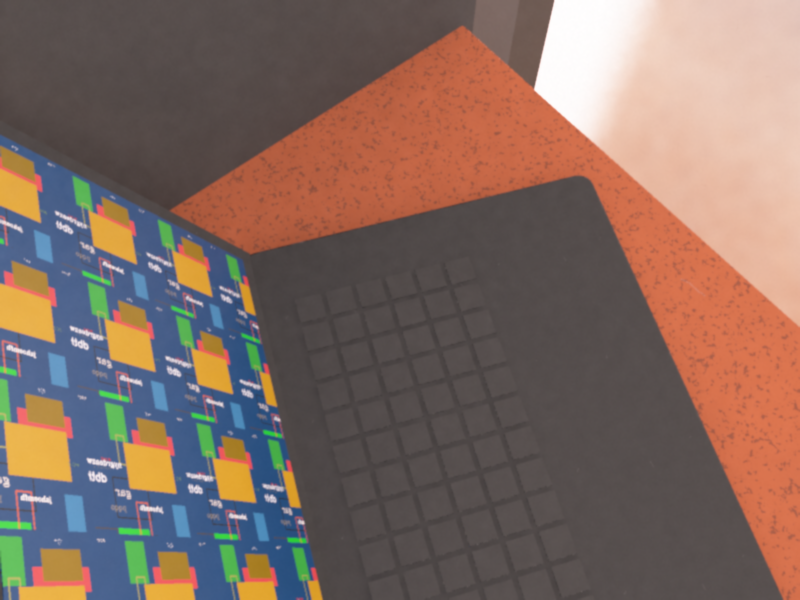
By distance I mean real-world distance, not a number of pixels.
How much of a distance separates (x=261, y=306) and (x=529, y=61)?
3.111ft

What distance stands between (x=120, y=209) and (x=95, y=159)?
6.9 centimetres

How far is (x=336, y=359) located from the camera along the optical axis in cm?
49.9

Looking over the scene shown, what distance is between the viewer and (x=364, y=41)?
1.852 ft

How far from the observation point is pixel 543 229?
1.773 feet

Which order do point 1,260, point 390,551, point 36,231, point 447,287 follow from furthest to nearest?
point 447,287 > point 390,551 > point 36,231 > point 1,260

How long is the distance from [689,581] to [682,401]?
0.329 ft

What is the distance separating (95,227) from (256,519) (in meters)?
0.160

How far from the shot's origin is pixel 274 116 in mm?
559

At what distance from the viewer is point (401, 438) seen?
47.9 centimetres

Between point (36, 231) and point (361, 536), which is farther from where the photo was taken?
point (361, 536)

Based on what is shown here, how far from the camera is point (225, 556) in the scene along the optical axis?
0.380 metres

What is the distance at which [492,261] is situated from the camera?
20.87 inches

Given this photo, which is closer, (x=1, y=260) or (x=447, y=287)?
(x=1, y=260)

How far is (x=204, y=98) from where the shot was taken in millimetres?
501

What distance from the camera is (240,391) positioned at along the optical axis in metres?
0.451

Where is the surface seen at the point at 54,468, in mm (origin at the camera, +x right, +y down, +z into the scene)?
(-128, 62, 314)

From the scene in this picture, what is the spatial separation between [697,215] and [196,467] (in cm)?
53.5

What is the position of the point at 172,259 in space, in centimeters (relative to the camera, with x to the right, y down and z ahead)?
(-12.0, -2.1, 44.9)

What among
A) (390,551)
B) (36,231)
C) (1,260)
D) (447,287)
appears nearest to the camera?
(1,260)

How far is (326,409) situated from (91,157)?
193 mm

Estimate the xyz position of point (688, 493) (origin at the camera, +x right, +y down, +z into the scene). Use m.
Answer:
(0.159, 0.106, 0.468)
